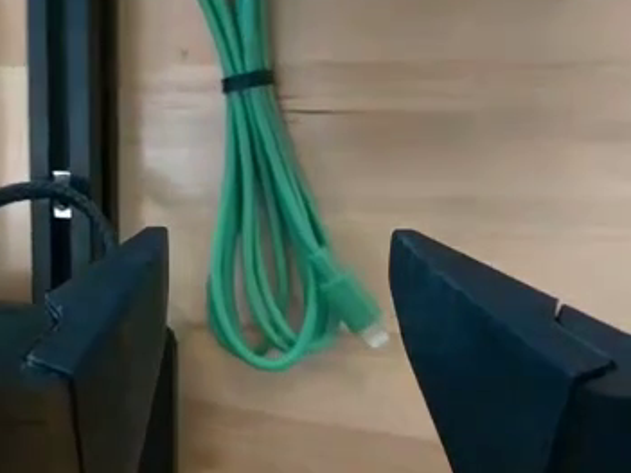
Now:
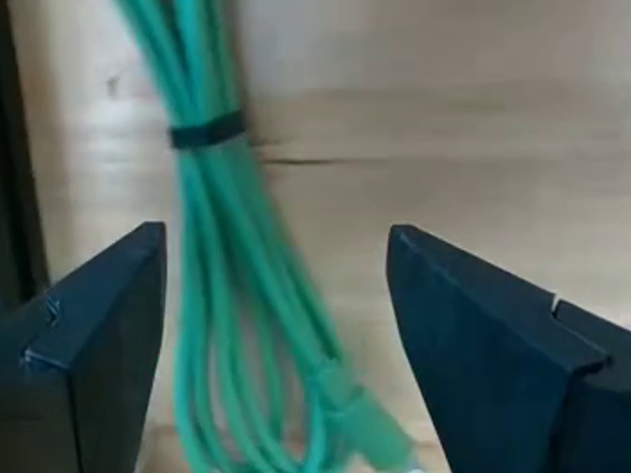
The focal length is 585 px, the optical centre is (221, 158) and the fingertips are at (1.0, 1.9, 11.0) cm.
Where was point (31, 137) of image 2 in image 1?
[120, 91]
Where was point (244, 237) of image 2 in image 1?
[270, 158]
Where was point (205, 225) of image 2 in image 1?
[242, 150]
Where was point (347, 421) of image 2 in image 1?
[333, 291]
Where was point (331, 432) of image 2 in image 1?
[321, 303]
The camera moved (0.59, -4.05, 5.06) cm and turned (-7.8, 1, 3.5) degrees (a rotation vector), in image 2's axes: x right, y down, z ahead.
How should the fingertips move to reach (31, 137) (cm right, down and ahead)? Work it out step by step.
Match in image 1: (120, 91)
Lens distortion: small
Corrected for the turn = (120, 91) rotated by (7.8, -1, -3.5) degrees = (100, 15)
Disparity in y = 15 − 137 = -122 px
Pixels from centre = 15 − 158 = -143 px
Depth = (focal length × move down − pixels from centre × move ahead) ÷ disparity = (585 × (-4.05) − (-143) × 5.06) ÷ (-122) = (-2369.25 − (-723.58)) ÷ (-122) = -1645.67 ÷ (-122) = 13.5 cm
Right of the camera = (x − centre x) × depth ÷ focal length = (31 − 221) × 13.5 ÷ 585 = -4.4 cm
Down from the camera = (y − centre y) × depth ÷ focal length = (137 − 158) × 13.5 ÷ 585 = -0.5 cm
Offset = (right, down, depth) − fingertips = (-4.4, -0.5, 13.5) − (1.0, 1.9, 11.0) = (-5.4, -2.4, 2.5) cm
Would the fingertips close on that exact spot? no
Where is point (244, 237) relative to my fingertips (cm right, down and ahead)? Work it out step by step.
Match in image 1: (270, 158)
Lens distortion: small
Corrected for the turn = (270, 158) rotated by (7.8, -1, -3.5) degrees = (258, 75)
Disparity in y = 75 − 237 = -162 px
Pixels from centre = 75 − 158 = -83 px
Depth = (focal length × move down − pixels from centre × move ahead) ÷ disparity = (585 × (-4.05) − (-83) × 5.06) ÷ (-162) = (-2369.25 − (-419.98)) ÷ (-162) = -1949.27 ÷ (-162) = 12.0 cm
Right of the camera = (x − centre x) × depth ÷ focal length = (244 − 221) × 12.0 ÷ 585 = 0.5 cm
Down from the camera = (y − centre y) × depth ÷ focal length = (237 − 158) × 12.0 ÷ 585 = 1.6 cm
Offset = (right, down, depth) − fingertips = (0.5, 1.6, 12.0) − (1.0, 1.9, 11.0) = (-0.5, -0.3, 1.0) cm
Would the fingertips close on that exact spot? maybe
